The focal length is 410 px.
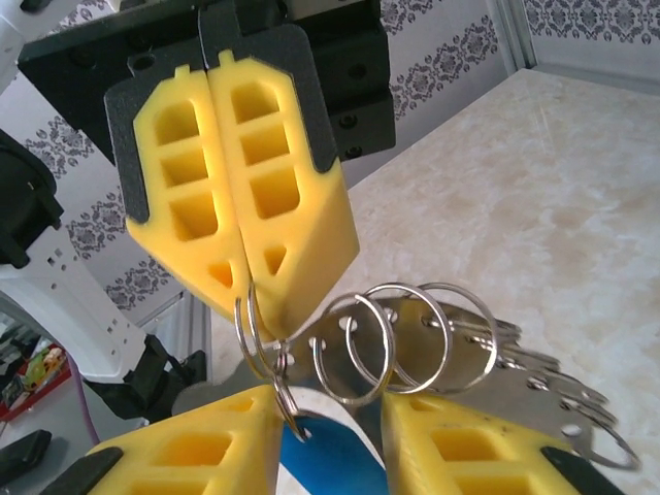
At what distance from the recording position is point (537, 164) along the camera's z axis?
535 mm

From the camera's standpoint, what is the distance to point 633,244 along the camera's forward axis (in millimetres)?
389

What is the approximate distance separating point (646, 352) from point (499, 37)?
0.627m

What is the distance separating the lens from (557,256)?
0.426m

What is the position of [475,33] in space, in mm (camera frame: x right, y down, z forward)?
(261, -392, 721)

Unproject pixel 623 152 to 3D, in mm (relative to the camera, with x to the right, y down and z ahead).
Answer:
(346, -118, 473)

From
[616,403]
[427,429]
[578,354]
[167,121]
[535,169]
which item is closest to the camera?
[427,429]

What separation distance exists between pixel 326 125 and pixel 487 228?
0.459 m

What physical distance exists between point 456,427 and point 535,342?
13.95 inches

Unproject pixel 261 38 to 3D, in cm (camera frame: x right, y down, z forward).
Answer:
(-1.7, -5.2, 9.9)

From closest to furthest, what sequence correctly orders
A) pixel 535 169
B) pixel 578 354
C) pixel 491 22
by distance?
pixel 578 354
pixel 535 169
pixel 491 22

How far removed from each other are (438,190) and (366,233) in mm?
127

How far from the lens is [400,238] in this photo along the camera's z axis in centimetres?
58.2

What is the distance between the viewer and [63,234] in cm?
36.7

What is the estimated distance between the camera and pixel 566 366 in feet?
1.140

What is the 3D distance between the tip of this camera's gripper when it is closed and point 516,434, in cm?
4.0

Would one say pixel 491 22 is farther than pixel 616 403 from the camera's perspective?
Yes

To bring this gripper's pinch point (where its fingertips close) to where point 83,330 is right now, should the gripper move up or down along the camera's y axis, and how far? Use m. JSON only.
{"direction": "down", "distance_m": 0.043}

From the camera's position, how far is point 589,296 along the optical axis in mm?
379

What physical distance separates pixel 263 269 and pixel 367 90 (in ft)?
0.278

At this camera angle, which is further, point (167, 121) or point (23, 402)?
point (23, 402)

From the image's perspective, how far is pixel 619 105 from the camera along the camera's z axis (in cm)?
52.9

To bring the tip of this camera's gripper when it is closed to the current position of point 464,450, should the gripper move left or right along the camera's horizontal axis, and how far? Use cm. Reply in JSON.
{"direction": "right", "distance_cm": 2.3}

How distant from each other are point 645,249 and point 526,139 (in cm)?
25.7

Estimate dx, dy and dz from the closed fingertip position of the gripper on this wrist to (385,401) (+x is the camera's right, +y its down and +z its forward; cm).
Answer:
(1.1, -0.4, -0.7)

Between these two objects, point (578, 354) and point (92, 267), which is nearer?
point (578, 354)

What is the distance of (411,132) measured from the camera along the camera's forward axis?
787mm
